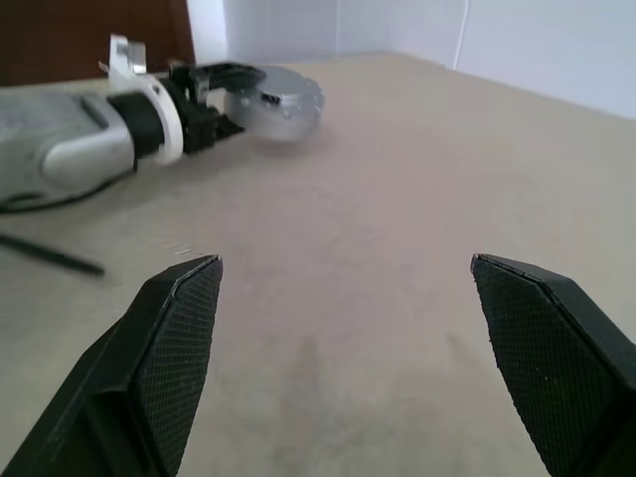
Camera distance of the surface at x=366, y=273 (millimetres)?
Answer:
247
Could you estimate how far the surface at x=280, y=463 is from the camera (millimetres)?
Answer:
157
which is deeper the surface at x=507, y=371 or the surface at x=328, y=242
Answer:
surface at x=328, y=242
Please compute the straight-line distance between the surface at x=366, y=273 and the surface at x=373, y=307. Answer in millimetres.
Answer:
30
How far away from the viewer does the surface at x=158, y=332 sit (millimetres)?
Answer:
66
